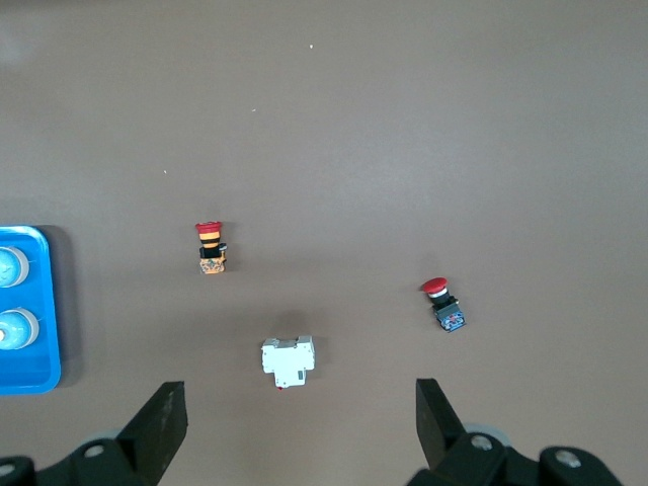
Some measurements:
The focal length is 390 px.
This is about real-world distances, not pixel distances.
> how far the spot at (608,130) from the spot at (379,345)
Just about 48.0 centimeters.
> is the spot at (379,345) closer than 40 centimeters to the camera
no
> Does the spot at (396,355) sit beyond the 40 centimeters mark from the camera?
yes
> What's the as-the-crow-flies distance from the spot at (385,250) to the spot at (475,206)?
approx 15.4 centimeters
